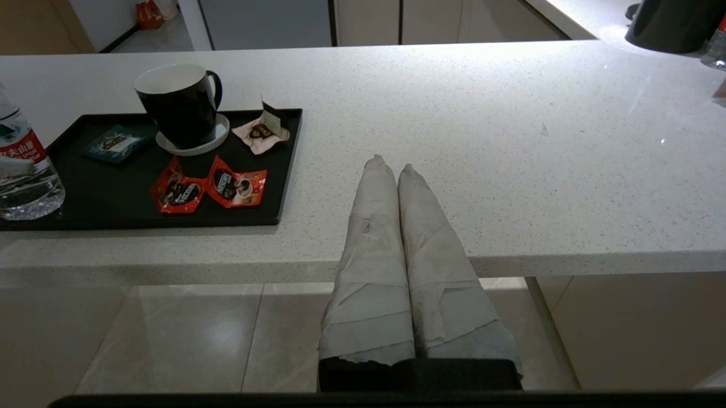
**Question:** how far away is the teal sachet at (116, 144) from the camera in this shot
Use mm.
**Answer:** 504

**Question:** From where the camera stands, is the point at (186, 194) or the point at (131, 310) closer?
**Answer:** point at (186, 194)

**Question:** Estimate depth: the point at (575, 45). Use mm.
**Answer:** 735

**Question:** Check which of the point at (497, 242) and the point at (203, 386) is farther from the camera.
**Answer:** point at (203, 386)

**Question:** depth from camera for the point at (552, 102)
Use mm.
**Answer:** 569

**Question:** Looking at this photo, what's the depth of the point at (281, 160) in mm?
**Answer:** 477

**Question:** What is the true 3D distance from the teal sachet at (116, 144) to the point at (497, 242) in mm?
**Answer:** 515

